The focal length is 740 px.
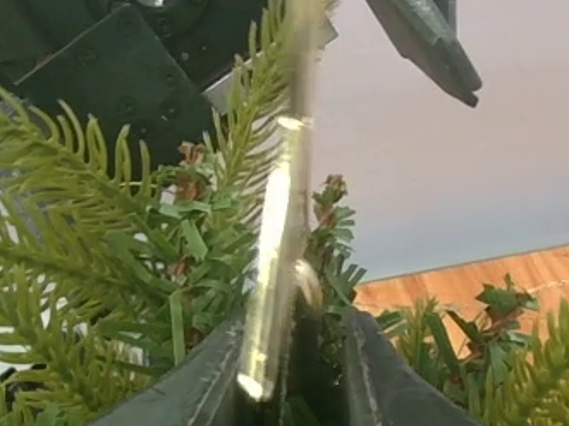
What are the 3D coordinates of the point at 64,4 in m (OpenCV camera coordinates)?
(-0.061, -0.058, 0.212)

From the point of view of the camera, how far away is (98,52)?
207 mm

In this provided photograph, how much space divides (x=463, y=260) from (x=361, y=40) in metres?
0.310

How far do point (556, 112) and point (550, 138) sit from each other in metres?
0.032

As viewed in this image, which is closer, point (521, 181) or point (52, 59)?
point (52, 59)

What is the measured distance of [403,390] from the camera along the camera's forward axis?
9.8 centimetres

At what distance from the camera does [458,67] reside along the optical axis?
14.9cm

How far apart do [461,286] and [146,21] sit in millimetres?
628

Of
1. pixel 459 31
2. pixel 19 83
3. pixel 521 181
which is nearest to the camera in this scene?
pixel 19 83

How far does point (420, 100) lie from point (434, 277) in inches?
7.67

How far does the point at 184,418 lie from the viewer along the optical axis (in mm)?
90

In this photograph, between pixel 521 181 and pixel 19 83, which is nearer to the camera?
pixel 19 83

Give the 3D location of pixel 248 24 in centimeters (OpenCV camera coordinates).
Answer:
(-1.0, -5.6, 22.4)

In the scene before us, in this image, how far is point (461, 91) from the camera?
15.5cm

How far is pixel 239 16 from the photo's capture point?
22.2 cm

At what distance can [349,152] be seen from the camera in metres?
0.827

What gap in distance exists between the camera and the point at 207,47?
8.82 inches
